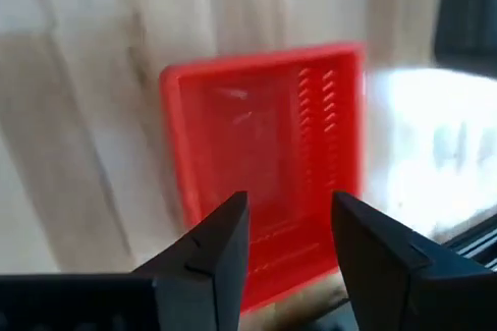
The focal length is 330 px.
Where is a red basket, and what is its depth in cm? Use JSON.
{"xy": [262, 108], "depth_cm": 24.8}
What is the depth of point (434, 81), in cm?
33.0
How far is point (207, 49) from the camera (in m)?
0.218
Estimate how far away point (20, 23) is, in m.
0.170
